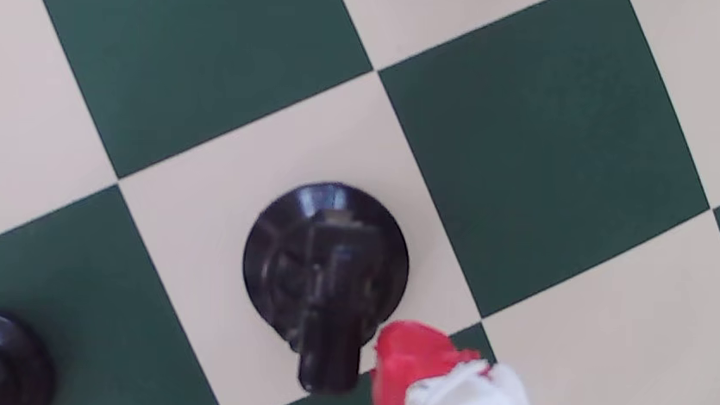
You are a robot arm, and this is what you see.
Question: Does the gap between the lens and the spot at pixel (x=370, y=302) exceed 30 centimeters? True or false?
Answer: False.

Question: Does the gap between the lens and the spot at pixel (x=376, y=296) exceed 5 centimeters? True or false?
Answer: True.

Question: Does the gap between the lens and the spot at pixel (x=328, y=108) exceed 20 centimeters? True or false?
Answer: False.

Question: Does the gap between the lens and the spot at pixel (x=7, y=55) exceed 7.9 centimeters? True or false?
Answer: True.

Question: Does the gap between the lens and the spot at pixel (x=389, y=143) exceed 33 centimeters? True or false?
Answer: False.

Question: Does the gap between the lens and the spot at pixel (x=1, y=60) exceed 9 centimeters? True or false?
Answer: True.

